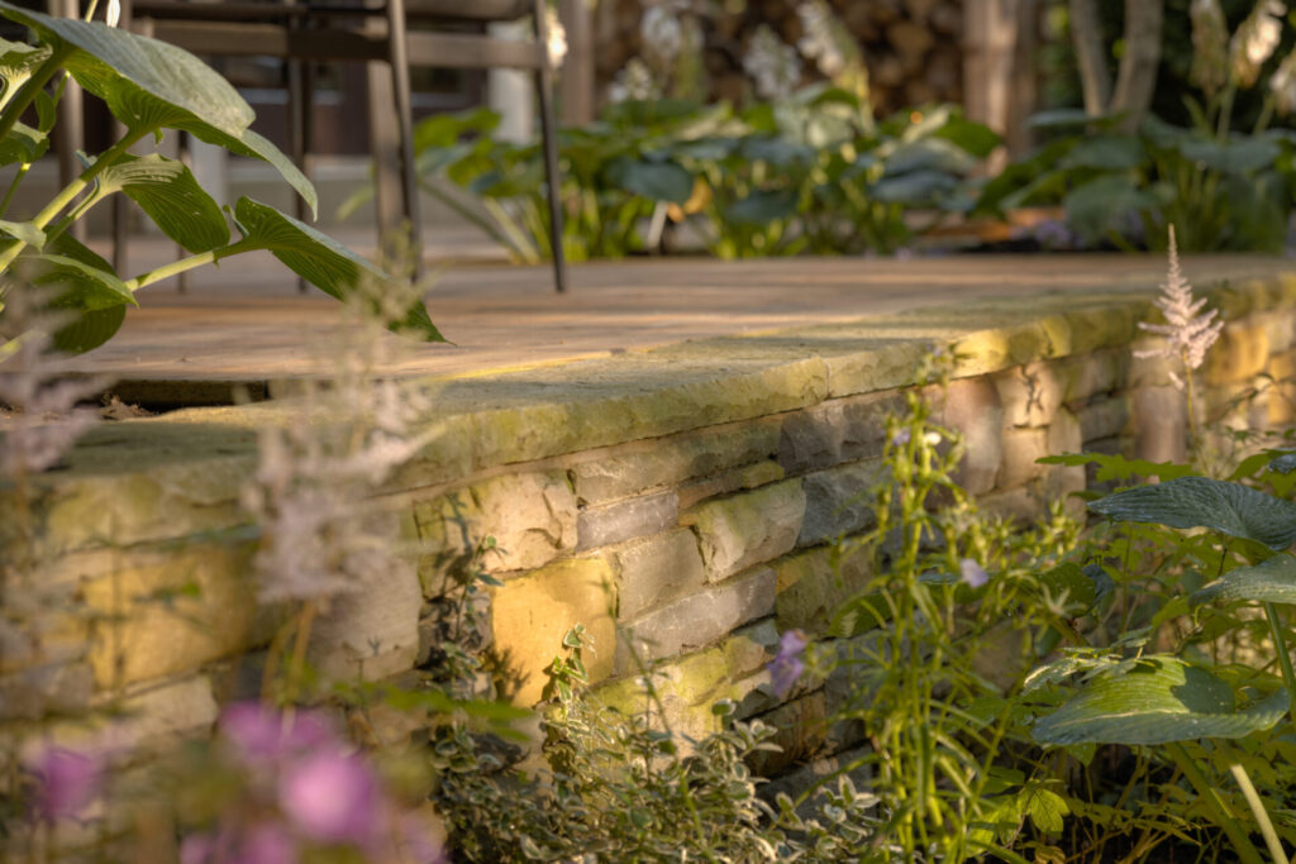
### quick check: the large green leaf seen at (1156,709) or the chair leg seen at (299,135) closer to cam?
The large green leaf

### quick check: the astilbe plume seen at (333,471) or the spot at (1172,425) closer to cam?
The astilbe plume seen at (333,471)

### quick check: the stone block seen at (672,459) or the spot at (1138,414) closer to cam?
The stone block seen at (672,459)

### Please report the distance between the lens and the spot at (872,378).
Approximately 240.4 cm

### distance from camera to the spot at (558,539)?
Approximately 200.8 cm

